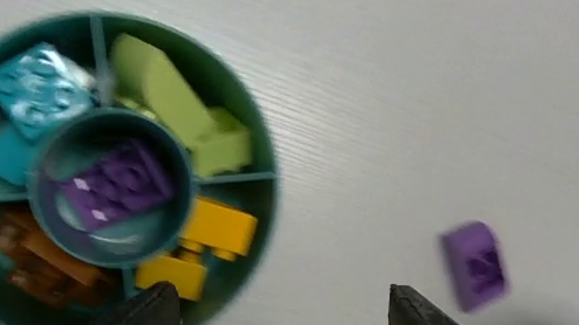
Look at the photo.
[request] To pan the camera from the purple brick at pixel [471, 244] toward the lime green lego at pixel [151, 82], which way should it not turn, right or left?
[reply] Right.
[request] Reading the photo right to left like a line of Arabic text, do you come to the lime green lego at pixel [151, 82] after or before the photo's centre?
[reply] After.
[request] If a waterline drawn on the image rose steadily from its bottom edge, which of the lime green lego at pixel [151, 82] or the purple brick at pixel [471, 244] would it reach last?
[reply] The lime green lego.
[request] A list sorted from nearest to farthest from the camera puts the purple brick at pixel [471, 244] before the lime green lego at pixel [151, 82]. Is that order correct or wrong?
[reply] Wrong.
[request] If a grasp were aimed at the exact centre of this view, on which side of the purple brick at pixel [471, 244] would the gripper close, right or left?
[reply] Left.
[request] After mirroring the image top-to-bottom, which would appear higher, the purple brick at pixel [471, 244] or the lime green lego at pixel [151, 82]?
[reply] The purple brick.
